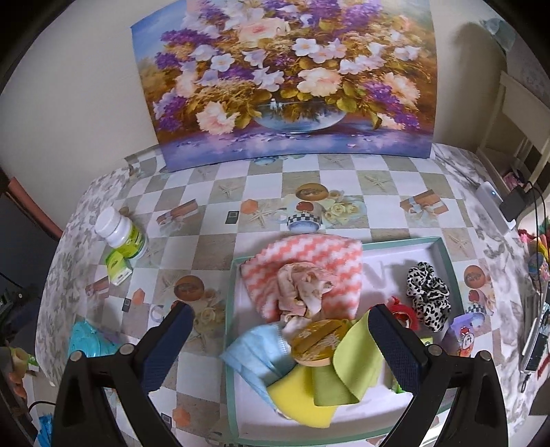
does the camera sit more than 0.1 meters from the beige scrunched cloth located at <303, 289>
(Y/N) Y
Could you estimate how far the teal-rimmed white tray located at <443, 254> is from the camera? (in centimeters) In this image, the depth of the teal-rimmed white tray located at <443, 254> is roughly 22.6 centimeters.
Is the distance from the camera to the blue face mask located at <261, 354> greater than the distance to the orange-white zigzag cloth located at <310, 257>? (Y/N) N
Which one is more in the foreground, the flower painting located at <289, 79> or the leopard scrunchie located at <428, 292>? Of the leopard scrunchie located at <428, 292> and the flower painting located at <289, 79>, the one nearer the lens is the leopard scrunchie.
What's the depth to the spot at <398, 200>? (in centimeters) The range from the camera to the spot at <398, 200> is 30.3 centimeters.
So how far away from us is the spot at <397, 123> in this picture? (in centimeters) The estimated depth of the spot at <397, 123> from the camera is 31.1 centimeters.
